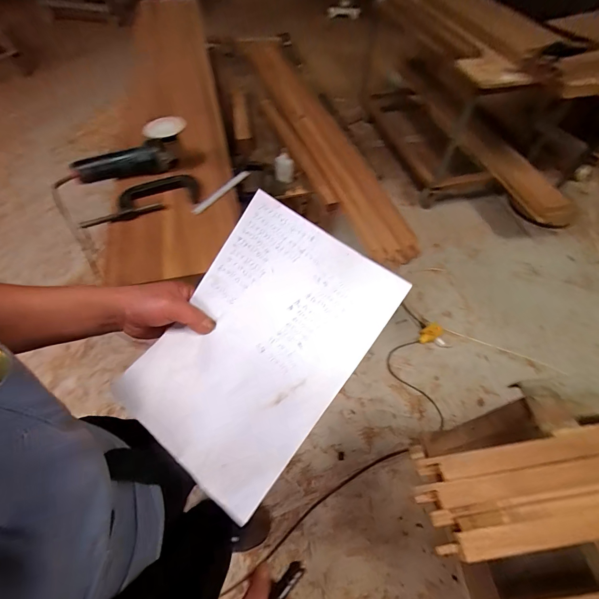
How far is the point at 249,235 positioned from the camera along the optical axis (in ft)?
1.24

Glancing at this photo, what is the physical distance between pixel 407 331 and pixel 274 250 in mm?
1265

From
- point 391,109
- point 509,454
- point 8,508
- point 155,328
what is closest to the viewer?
point 8,508

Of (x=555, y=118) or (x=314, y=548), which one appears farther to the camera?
(x=555, y=118)

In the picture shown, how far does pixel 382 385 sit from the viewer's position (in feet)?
4.54

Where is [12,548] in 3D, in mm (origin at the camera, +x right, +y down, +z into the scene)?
(-177, 154, 196)

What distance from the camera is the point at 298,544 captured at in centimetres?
108.1

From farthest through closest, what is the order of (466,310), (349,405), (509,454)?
(466,310), (349,405), (509,454)

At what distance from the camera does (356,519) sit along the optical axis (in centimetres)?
112.9

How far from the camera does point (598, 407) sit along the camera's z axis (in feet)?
2.04

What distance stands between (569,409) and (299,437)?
1.967 feet

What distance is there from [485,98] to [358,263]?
160.7 cm

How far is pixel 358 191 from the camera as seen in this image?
1.05 meters

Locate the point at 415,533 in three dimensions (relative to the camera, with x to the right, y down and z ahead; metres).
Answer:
(0.405, 0.816, 1.109)

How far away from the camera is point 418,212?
185.0 centimetres

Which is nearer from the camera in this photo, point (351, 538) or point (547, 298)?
point (351, 538)

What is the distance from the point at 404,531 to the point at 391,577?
5.58 inches

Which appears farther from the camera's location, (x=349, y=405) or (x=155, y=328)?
(x=349, y=405)

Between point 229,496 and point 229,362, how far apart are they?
131 millimetres

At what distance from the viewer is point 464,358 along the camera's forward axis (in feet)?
4.76

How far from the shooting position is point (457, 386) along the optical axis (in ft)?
4.58

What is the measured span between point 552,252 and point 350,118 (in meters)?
1.53

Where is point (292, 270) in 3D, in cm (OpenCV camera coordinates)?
(-0.8, -3.5, 37.7)
